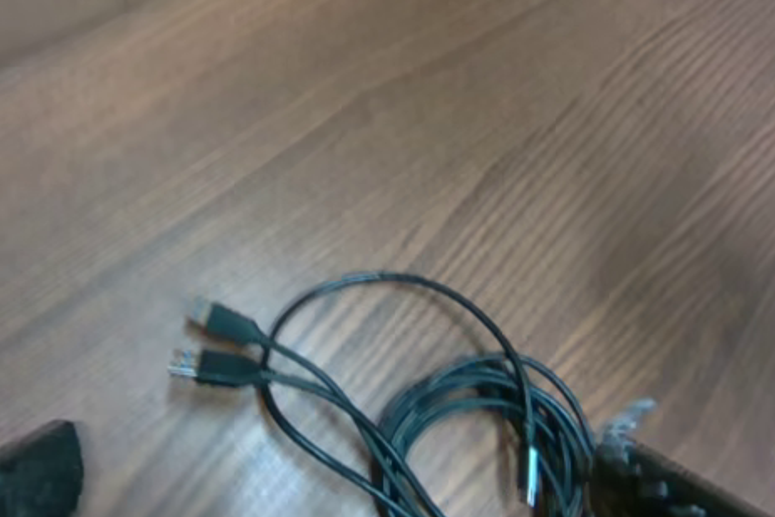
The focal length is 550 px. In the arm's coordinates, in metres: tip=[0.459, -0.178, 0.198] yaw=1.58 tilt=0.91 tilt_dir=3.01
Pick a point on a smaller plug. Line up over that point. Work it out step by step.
Smaller plug: at (220, 368)
Spot straight below the gripper: (269, 496)
Offset right in the image ≈ -0.029 m
Offset up in the image ≈ 0.054 m
Image right, in the arm's axes = (cos(yaw), sin(yaw)) = (cos(1.58), sin(1.58)) = (-0.009, 1.000)
Image up, in the arm's axes = (-sin(yaw), cos(yaw)) = (-1.000, -0.009)
Move = offset right × image right + offset up × image up = -0.029 × (-0.009, 1.000) + 0.054 × (-1.000, -0.009) = (-0.054, -0.029) m
Goal = tip + move = (0.459, -0.178) + (-0.054, -0.029) = (0.405, -0.207) m
Distance to move = √((-0.054)² + (-0.029)²) = 0.061 m
Already lined up (within 0.02 m)? 0.061 ≥ 0.02, so no
